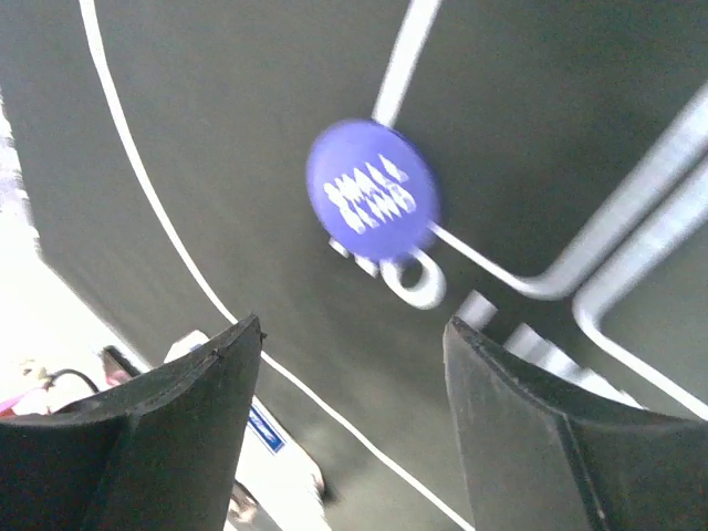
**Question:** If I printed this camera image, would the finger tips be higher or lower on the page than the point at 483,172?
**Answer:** The finger tips are lower in the camera image.

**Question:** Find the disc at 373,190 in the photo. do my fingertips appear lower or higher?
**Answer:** The fingertips are lower in the photo.

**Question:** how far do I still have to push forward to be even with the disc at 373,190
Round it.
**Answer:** The disc at 373,190 is 3 cm ahead.

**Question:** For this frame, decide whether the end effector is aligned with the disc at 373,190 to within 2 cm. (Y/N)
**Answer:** N

